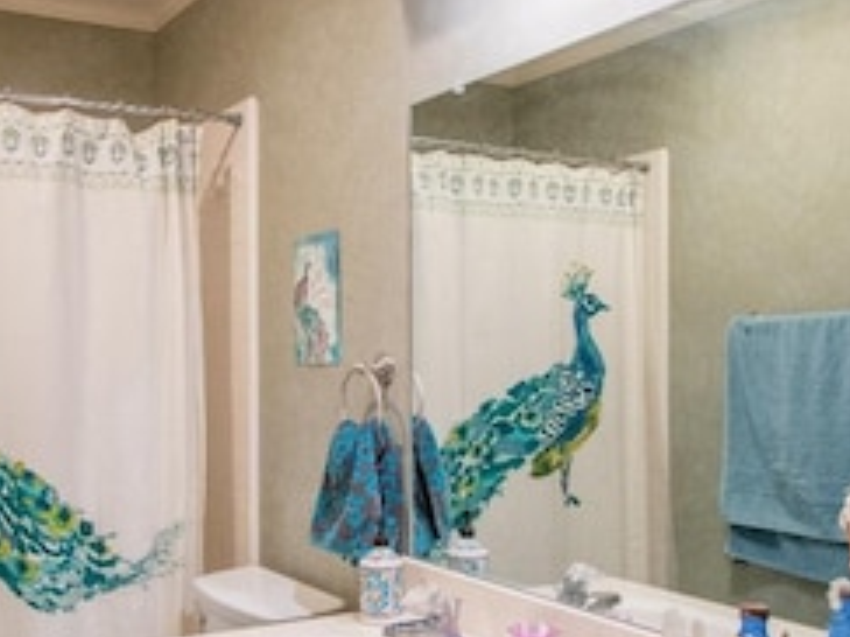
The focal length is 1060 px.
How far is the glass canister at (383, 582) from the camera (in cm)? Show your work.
Endpoints: (378, 545), (381, 618)
Physical size ≈ 15.0 cm
Size in pixels = √((381 − 378)² + (618 − 545)²) = 73 px
Depth = focal length × physical size / size in pixels = 1060 × 15.0 / 73 = 217.8 cm
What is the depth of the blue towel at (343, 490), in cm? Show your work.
Endpoints: (348, 417), (348, 563)
Physical size ≈ 30.8 cm
Size in pixels = 563 − 417 = 146 px
Depth = focal length × physical size / size in pixels = 1060 × 30.8 / 146 = 223.6 cm
